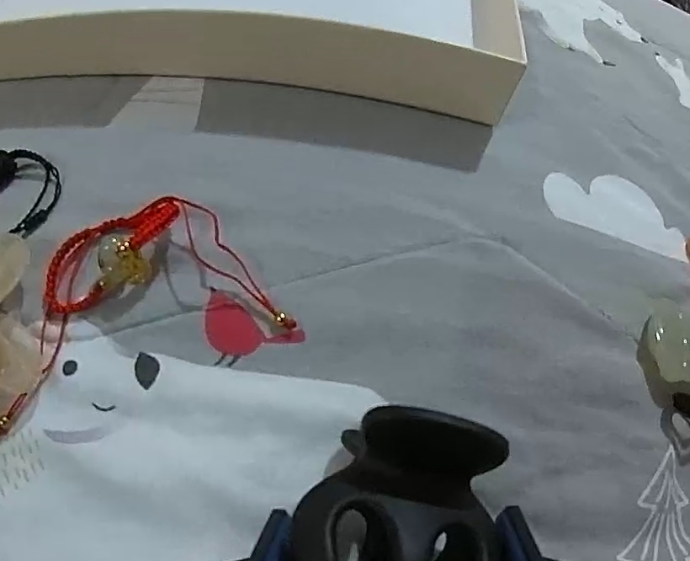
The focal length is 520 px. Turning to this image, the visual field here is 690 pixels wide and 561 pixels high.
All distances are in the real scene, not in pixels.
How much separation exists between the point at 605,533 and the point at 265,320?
0.386ft

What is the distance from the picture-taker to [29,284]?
5.66 inches

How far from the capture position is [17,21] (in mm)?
163

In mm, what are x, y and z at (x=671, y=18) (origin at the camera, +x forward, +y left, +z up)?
(314, -244, 223)

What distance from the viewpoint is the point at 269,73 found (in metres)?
0.192

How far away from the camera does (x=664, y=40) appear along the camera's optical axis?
28.4cm

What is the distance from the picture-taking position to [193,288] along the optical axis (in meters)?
0.149

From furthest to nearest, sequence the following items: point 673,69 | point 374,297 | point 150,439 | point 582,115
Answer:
point 673,69 → point 582,115 → point 374,297 → point 150,439

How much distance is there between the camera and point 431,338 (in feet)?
0.491

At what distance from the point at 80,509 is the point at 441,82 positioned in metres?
0.183

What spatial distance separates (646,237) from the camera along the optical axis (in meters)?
0.185

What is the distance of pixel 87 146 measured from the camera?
0.174 metres

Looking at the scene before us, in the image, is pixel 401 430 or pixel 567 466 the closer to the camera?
pixel 401 430

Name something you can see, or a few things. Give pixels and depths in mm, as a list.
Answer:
- soft quilt (433, 234): 169 mm
- white tray (192, 45): 181 mm

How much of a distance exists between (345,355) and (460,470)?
2.05 inches

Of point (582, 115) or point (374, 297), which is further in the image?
point (582, 115)

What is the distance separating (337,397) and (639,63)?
0.875 feet

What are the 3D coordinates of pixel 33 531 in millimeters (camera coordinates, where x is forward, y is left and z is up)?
(108, 85, -61)
